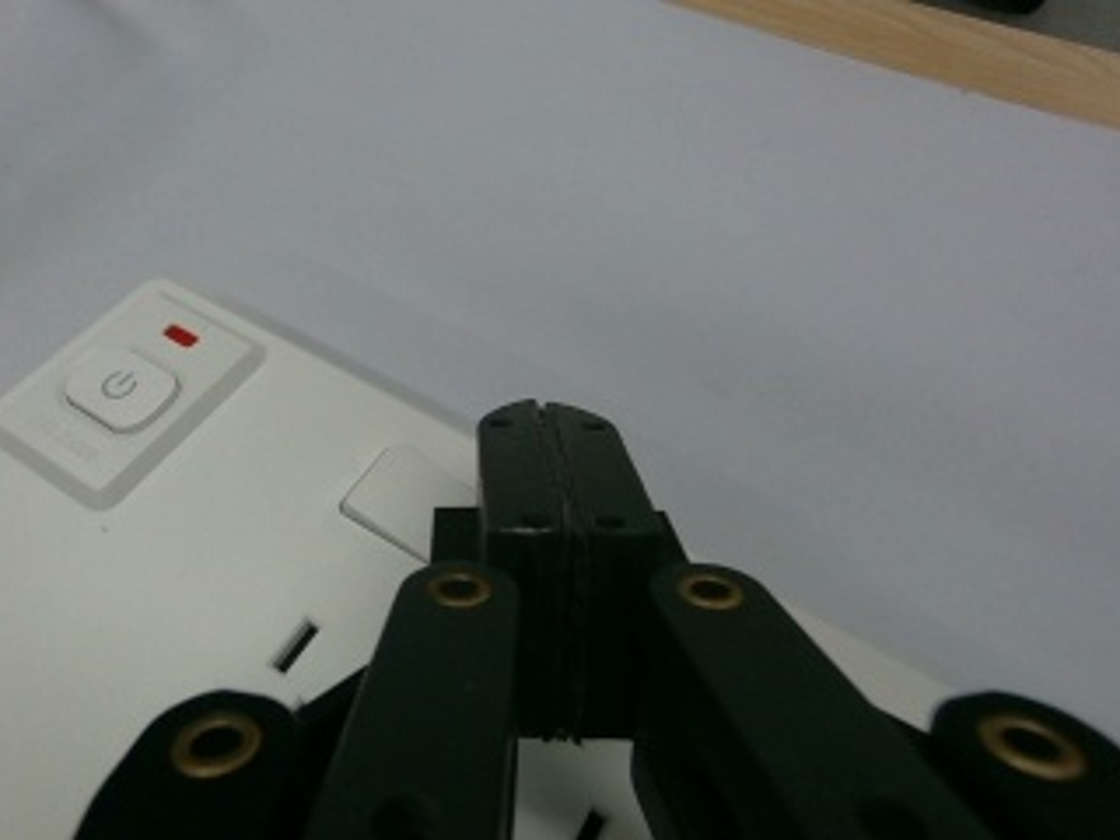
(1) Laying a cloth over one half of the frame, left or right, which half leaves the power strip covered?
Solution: left
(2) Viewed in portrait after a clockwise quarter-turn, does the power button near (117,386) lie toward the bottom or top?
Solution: top
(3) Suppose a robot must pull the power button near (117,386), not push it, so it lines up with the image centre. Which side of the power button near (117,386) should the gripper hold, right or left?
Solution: right
